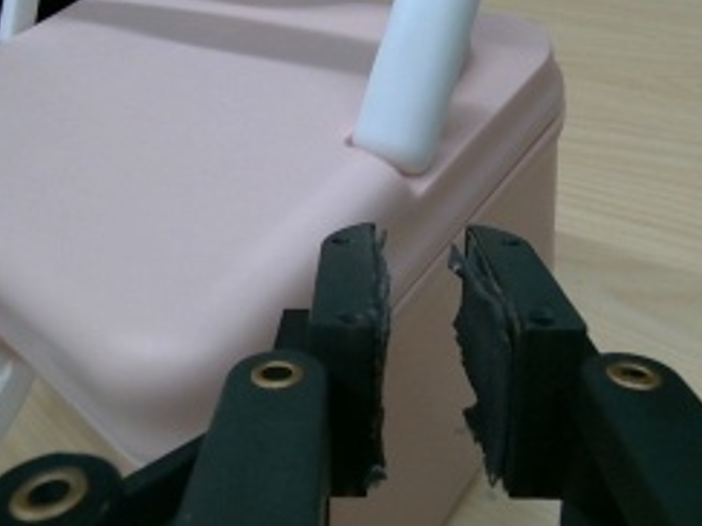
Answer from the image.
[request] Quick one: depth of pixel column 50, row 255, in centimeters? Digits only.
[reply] 11.4
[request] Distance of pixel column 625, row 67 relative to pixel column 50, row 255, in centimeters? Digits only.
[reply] 40.4
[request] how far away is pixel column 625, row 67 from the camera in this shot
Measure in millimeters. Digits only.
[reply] 413
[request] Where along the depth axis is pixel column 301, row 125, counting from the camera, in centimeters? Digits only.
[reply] 13.9
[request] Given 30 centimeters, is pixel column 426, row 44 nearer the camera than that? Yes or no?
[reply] Yes
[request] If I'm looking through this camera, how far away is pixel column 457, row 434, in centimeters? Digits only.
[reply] 20.3
